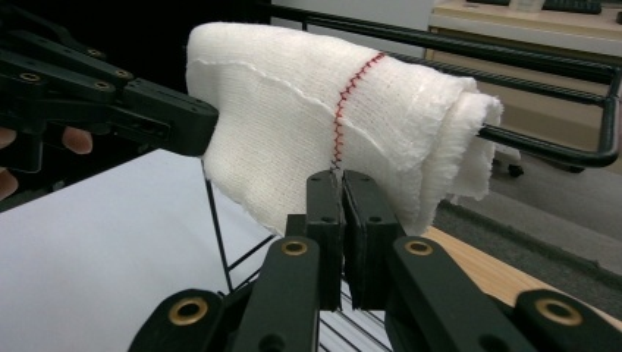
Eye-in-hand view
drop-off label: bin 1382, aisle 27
Input: For this image, is the surface at (355, 15) less than 2400 mm away from the camera? True or false?
Output: True
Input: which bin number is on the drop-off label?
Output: The label says bin 1382.
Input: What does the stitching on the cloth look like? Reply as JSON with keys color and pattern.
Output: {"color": "red", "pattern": "zigzag"}
Input: How far is the surface at (299, 44) from me, looking through this camera in mm? Digits only.
Output: 129
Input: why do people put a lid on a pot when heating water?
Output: A lid traps heat and steam, so the water boils faster.
Input: How much farther away does the cloth near (294, 110) sit than the surface at (354, 197) in mm? Digits only.
Output: 42
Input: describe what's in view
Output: Black robot grippers are at a white cloth draped over a black wire rack, with a white surface below and an office-like room behind.
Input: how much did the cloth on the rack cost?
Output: Can't tell the price from the photo.
